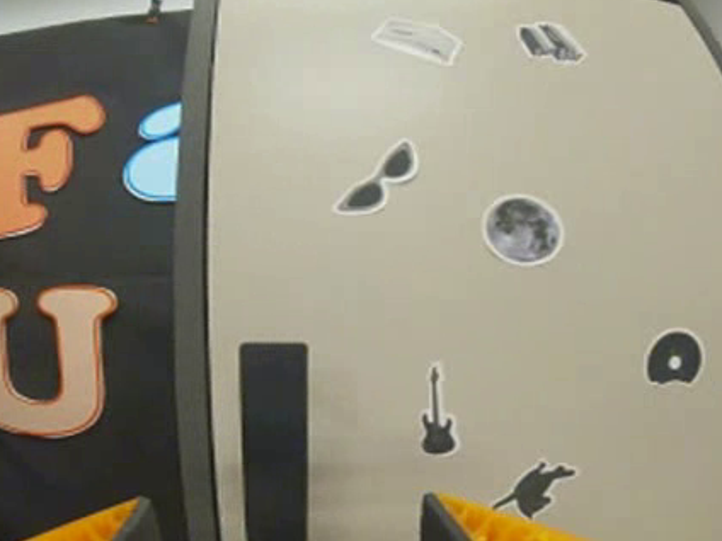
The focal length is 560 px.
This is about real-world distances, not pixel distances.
The vector from the spot at pixel (281,349) to the spot at pixel (72,301) has a length of 69 cm.
The spot at pixel (620,536) appears at a camera distance of 27 cm.
Measured from the camera, the closer of the spot at pixel (72,301) and the spot at pixel (675,196) is the spot at pixel (675,196).
The z-distance from the camera to the spot at pixel (257,213) is 29 cm.
The spot at pixel (683,385) lies at a distance from the spot at pixel (257,213) of about 28 cm.
Measured point to point, the spot at pixel (670,267) and the spot at pixel (620,536) are 19 cm apart.
